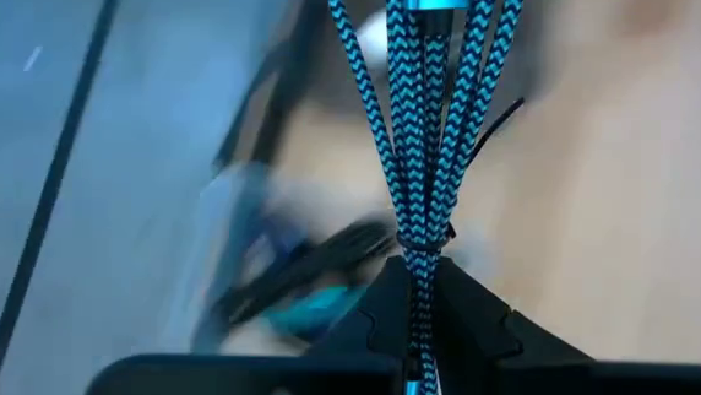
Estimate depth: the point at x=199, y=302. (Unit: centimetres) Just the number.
30.7

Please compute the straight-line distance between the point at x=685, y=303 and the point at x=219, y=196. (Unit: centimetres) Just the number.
33.8

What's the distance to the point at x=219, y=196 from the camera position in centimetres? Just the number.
28.6

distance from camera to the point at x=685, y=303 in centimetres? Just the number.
26.4

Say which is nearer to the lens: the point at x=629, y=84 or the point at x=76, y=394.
point at x=629, y=84

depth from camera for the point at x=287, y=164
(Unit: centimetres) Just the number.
35.2

